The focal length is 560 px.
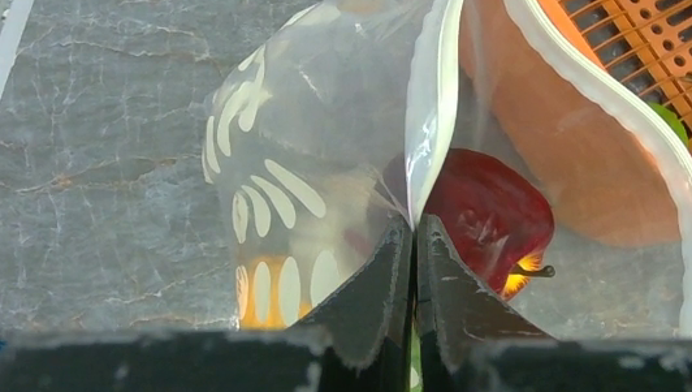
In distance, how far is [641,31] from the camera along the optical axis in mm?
412

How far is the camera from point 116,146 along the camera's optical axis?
0.396m

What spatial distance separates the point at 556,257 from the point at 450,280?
32.0 cm

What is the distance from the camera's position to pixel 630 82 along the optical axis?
408mm

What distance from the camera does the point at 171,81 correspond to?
0.408 meters

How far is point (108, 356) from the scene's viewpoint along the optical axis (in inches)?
1.40

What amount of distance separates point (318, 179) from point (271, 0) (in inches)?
11.37

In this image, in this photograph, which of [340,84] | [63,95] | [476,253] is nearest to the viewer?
[340,84]

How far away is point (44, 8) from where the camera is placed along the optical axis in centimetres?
41.7

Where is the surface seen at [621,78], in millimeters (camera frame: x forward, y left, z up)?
(412, -216, 92)

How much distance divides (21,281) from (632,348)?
406mm

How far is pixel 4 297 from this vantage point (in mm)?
373

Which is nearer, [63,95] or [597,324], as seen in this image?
[597,324]

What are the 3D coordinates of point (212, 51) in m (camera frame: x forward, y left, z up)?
(0.414, 0.094, 0.104)

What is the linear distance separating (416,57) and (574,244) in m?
0.290

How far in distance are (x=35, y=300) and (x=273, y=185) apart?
250 millimetres

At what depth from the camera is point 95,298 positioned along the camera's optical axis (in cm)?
37.4

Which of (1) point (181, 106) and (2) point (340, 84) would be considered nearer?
(2) point (340, 84)

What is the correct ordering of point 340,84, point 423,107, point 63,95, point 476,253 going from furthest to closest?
point 63,95 > point 476,253 > point 340,84 > point 423,107

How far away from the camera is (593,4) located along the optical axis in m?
0.409

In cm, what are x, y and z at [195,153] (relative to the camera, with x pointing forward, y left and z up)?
(39.7, 10.0, 3.0)

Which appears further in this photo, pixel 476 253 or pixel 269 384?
pixel 476 253

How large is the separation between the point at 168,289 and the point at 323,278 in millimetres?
232
